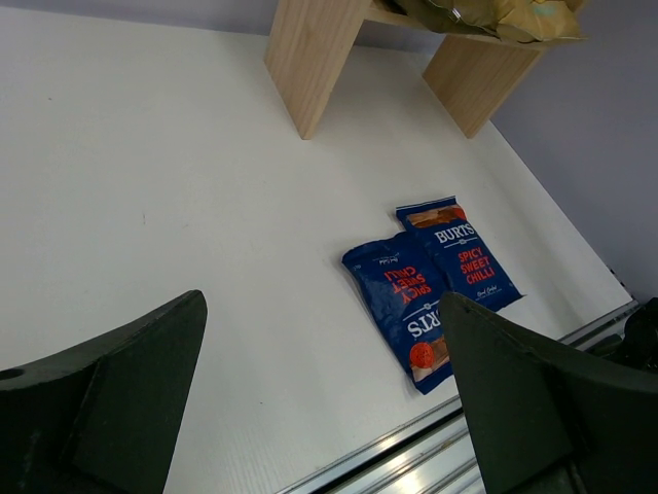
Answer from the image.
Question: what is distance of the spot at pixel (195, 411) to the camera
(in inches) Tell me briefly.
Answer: I'd estimate 14.5 inches.

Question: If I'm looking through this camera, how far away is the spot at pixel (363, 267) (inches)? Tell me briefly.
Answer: The camera is 19.7 inches from the spot at pixel (363, 267).

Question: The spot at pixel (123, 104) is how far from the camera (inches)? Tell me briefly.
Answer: It's 20.9 inches away.

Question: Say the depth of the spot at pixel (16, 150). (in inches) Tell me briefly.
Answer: That's 17.3 inches.

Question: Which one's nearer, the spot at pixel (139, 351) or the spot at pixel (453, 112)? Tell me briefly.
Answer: That's the spot at pixel (139, 351).

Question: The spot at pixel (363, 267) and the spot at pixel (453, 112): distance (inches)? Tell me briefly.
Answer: That's roughly 20.3 inches.

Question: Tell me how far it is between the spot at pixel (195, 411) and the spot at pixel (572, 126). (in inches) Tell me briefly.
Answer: That's roughly 34.8 inches.

